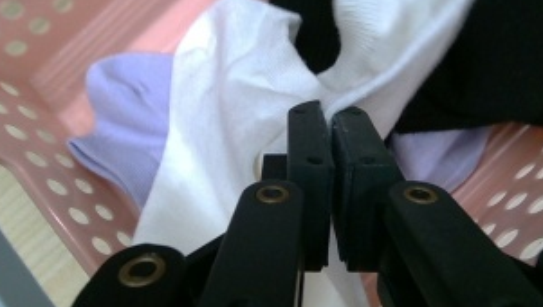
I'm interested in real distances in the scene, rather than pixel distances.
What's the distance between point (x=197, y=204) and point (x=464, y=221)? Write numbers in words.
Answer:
Twelve centimetres
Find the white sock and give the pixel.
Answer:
(x=231, y=89)
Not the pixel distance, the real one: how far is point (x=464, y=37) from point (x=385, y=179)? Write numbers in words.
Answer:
Ten centimetres
